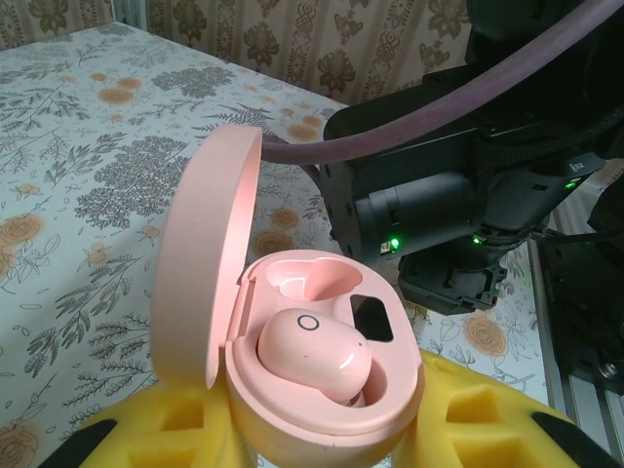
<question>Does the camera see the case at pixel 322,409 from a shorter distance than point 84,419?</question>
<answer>Yes</answer>
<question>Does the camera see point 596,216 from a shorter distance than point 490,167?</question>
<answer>No</answer>
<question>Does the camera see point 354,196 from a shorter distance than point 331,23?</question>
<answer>Yes</answer>
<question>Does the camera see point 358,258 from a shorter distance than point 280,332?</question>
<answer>No</answer>
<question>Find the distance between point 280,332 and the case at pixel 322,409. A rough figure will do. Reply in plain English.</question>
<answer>14 mm or so.</answer>
